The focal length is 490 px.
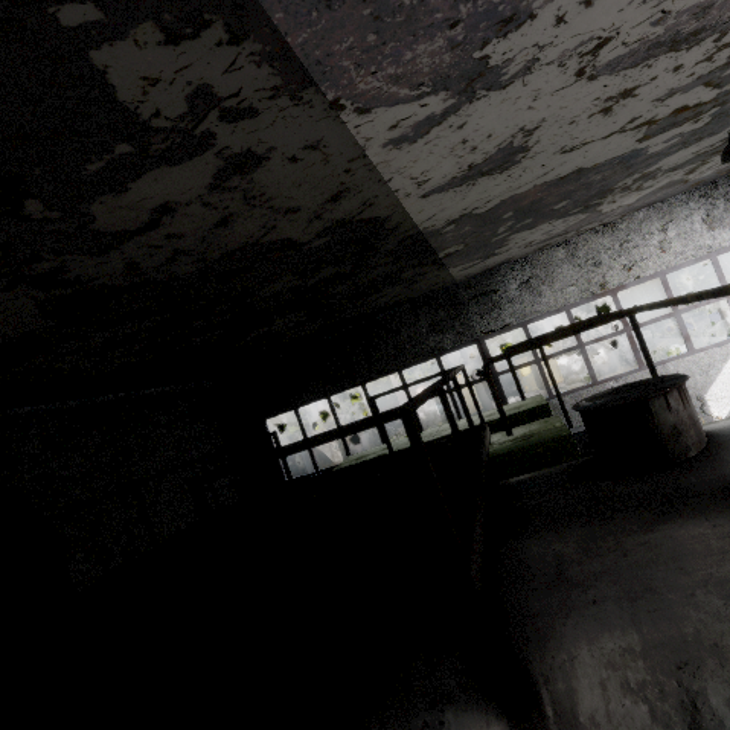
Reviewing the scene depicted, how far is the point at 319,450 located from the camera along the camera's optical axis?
23329 mm

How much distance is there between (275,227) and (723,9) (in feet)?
15.1

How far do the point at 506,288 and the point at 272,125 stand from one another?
1229 centimetres

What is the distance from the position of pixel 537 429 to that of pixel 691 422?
6222 millimetres

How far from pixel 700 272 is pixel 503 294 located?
9948mm

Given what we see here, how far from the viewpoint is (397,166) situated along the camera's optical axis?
507 cm

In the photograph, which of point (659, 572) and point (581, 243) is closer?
point (659, 572)

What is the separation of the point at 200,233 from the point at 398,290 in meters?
8.01

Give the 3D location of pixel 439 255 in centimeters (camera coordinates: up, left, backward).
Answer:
(229, -155, -1013)

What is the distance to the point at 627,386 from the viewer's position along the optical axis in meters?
3.78

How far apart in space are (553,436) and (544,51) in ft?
19.6

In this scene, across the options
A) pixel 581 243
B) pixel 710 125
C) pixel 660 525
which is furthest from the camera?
pixel 581 243

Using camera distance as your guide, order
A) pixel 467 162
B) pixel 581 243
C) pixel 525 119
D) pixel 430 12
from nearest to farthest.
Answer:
1. pixel 430 12
2. pixel 525 119
3. pixel 467 162
4. pixel 581 243

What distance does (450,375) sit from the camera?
400cm

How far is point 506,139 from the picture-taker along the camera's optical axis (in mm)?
5395

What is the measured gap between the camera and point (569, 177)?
7828 mm

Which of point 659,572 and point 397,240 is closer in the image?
point 659,572

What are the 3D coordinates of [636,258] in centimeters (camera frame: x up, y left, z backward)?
(304, -769, -1385)

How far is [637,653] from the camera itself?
7.91ft

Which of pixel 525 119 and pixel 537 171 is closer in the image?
pixel 525 119

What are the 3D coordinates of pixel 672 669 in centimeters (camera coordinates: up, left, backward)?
(-144, -146, -232)

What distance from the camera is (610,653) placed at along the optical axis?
2.46 meters

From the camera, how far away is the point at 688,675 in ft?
7.51
